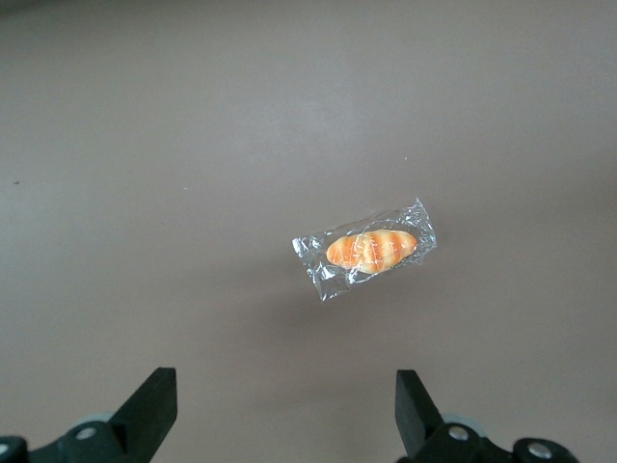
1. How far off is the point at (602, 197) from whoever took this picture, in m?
0.551 meters
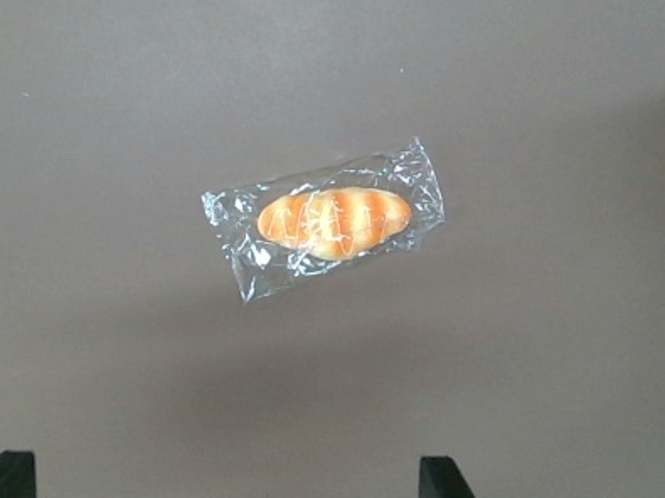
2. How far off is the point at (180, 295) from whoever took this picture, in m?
0.590 meters
